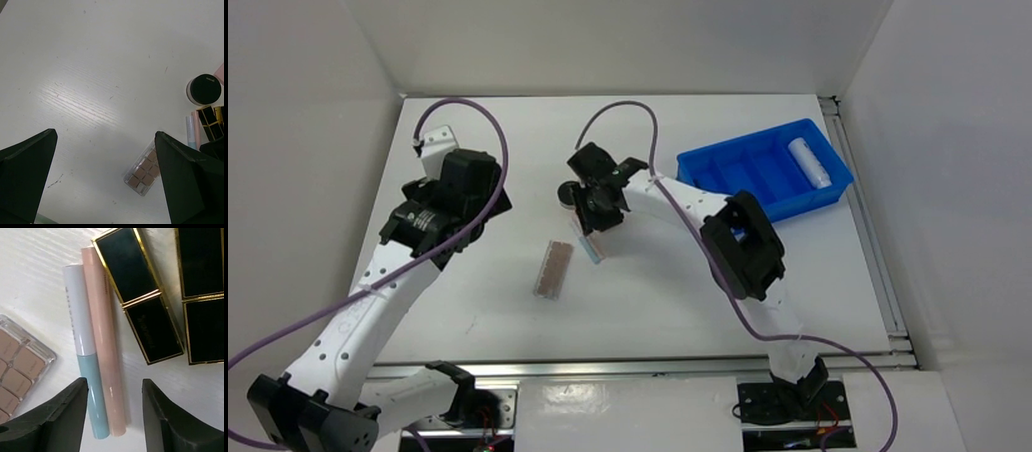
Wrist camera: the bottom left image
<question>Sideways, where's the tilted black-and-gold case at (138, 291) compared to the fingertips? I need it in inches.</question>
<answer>Close to 0.5 in to the right.</answer>
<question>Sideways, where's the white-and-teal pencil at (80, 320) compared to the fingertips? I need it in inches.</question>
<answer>Close to 0.9 in to the left.</answer>
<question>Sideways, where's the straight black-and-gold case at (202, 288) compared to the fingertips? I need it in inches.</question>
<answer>Close to 1.7 in to the right.</answer>
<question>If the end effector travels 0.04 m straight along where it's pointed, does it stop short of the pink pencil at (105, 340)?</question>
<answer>no</answer>
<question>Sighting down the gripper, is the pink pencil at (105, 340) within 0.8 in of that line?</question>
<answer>yes</answer>
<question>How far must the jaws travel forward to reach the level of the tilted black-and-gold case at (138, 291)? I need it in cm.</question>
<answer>Around 2.7 cm forward.</answer>
